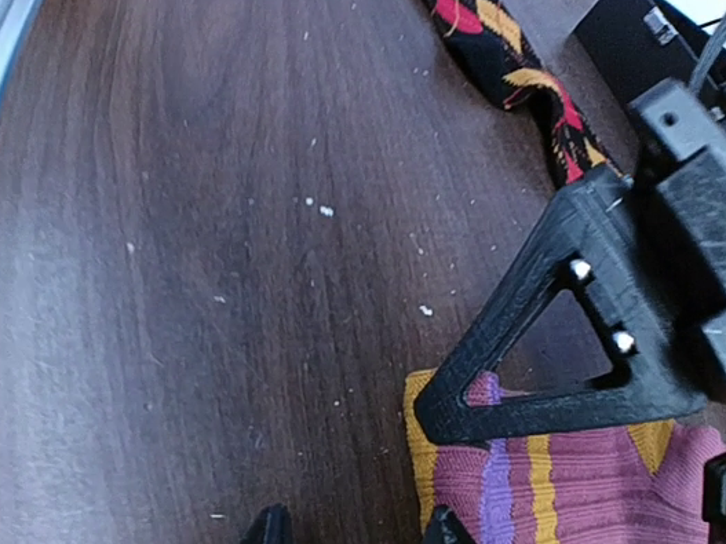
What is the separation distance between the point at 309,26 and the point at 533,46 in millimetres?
176

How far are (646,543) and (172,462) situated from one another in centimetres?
19.1

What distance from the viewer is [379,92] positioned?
0.207 meters

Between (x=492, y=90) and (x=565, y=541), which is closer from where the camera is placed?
(x=565, y=541)

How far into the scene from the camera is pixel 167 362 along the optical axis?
0.125 m

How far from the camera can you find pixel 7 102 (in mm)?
135

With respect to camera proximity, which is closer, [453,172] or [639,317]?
[639,317]

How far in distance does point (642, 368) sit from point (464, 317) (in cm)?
8.1

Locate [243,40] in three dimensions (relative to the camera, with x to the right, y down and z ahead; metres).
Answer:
(-0.054, -0.106, 0.191)

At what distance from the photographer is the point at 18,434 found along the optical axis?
99 mm

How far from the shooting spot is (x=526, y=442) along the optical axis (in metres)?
0.152

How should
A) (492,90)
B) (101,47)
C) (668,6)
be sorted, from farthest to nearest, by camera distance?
(668,6)
(492,90)
(101,47)

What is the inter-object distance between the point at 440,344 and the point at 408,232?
0.045 metres

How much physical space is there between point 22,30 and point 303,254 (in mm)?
166

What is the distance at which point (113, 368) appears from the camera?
0.388 ft

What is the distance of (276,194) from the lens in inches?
6.41

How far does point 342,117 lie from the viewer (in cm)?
19.1

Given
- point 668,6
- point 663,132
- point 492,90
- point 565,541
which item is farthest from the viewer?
point 668,6

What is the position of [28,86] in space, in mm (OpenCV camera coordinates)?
(-132, -74, 142)

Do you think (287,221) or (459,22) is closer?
(287,221)

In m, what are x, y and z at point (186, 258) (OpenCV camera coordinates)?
(-0.056, -0.004, 0.140)

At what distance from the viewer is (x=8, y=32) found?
0.482ft

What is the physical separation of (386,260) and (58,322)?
0.368ft
